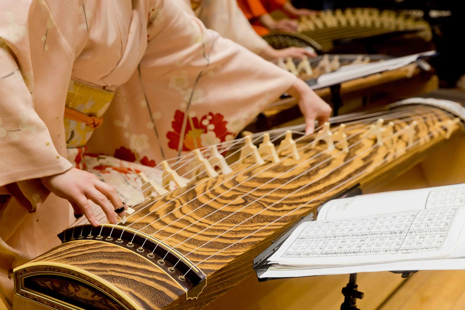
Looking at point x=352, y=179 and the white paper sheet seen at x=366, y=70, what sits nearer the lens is point x=352, y=179.
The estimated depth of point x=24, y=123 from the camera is 4.4ft.
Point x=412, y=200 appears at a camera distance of 4.4ft.
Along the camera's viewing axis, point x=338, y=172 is 5.3ft out.
